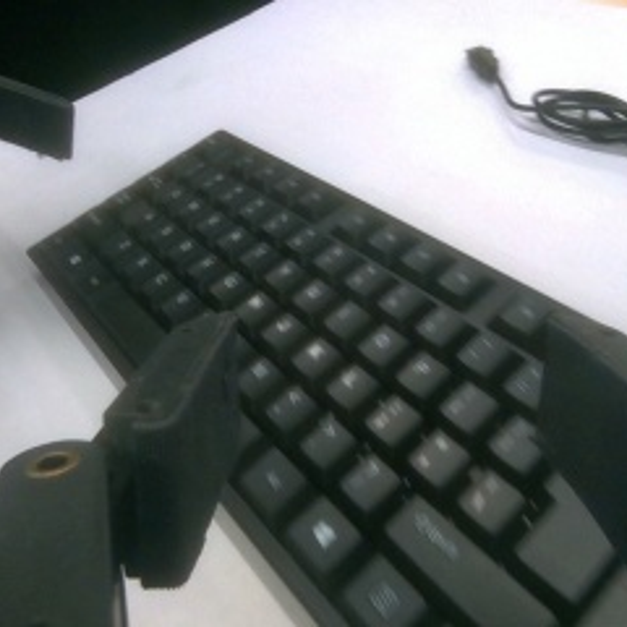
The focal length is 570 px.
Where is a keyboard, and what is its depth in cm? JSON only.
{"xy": [403, 505], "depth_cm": 15.9}
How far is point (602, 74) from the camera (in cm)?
33.5
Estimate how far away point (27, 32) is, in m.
0.467
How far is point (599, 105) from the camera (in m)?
0.289
